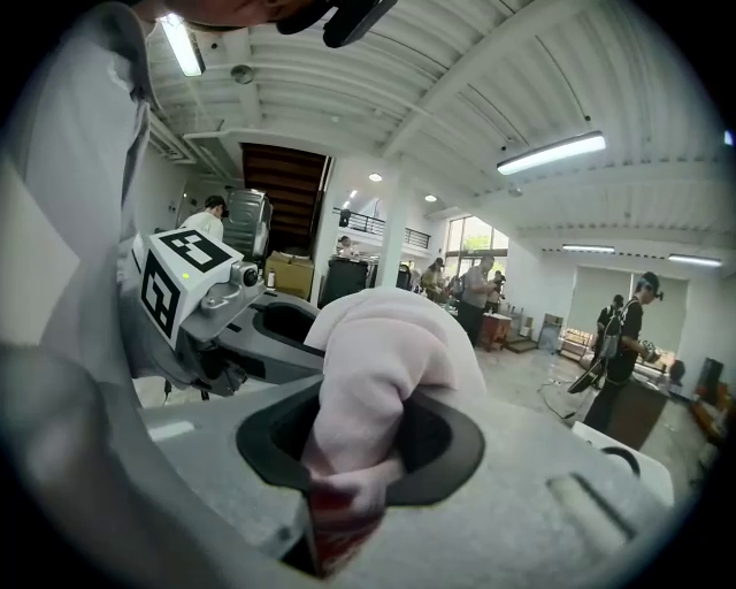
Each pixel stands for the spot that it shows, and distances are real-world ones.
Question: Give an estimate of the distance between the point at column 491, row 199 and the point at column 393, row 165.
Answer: 1.78m

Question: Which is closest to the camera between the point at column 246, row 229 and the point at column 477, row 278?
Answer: the point at column 246, row 229

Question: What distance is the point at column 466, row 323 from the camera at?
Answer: 2.30m

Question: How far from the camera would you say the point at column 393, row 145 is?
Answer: 1.69m

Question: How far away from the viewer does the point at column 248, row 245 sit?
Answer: 1.93m

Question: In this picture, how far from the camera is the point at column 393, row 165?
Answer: 2.07m

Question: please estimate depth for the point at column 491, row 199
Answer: 2.35m

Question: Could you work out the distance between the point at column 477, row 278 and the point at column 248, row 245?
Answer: 3.09m

